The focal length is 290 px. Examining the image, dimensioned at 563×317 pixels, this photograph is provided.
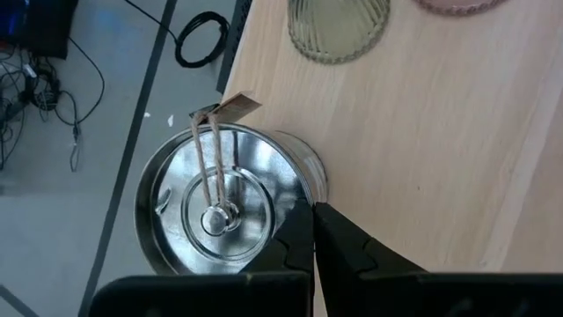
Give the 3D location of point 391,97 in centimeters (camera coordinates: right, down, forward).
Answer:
(6.8, -4.0, 17.9)

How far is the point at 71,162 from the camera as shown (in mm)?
1704

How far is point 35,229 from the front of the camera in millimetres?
1778

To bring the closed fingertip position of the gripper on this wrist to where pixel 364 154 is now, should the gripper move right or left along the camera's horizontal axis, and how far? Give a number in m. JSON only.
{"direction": "right", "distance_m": 0.042}

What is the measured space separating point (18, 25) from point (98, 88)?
1.734ft

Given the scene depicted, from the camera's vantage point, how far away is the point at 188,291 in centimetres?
3.6

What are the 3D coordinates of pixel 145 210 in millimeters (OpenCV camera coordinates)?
(-59, 21, 121)

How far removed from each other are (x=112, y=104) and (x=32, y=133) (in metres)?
0.723

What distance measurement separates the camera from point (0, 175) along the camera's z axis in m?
1.945

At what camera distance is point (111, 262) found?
153.1 cm

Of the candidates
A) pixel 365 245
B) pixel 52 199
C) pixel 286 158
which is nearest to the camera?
pixel 365 245

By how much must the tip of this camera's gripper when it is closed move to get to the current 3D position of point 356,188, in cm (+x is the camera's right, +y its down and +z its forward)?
(3.7, -0.1, 7.3)

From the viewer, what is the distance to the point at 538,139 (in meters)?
0.270

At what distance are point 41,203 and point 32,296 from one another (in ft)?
1.837

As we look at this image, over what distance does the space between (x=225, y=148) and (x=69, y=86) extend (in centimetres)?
215.9

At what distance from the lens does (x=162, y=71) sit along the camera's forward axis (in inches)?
59.28

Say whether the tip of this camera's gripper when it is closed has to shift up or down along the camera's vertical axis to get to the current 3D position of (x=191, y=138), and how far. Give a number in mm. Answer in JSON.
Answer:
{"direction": "up", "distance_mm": 28}

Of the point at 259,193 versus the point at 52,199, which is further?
the point at 52,199

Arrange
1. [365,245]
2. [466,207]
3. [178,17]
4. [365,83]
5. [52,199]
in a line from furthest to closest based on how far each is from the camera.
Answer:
[52,199], [178,17], [365,83], [466,207], [365,245]

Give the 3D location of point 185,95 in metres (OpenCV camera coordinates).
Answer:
(-0.499, -0.333, 1.438)

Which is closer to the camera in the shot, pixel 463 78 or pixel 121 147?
pixel 463 78

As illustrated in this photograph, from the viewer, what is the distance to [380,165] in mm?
179

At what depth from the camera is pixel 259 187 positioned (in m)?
0.109

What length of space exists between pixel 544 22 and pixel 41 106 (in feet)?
7.868

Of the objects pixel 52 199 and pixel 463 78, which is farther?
pixel 52 199

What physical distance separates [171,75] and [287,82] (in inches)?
57.36

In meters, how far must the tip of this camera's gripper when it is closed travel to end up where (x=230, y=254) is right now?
0.037
